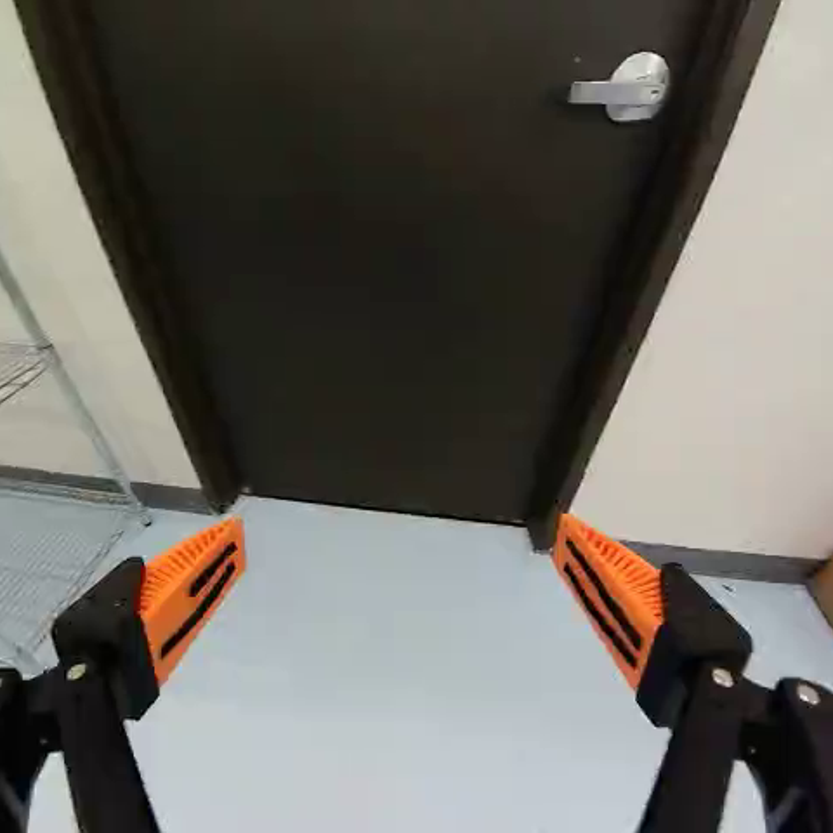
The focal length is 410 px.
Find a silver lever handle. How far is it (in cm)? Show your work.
Position in the image: (622, 89)
Endpoints: (570, 87), (669, 87)
Span in the image = 669 - 570 = 99 px
True span: about 12.6 cm
Distance from the camera = focal length * true span / span in the image = 410 * 12.6 / 99 = 52.2 cm
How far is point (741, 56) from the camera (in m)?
0.47
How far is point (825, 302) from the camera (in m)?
0.64
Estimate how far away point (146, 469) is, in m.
1.15
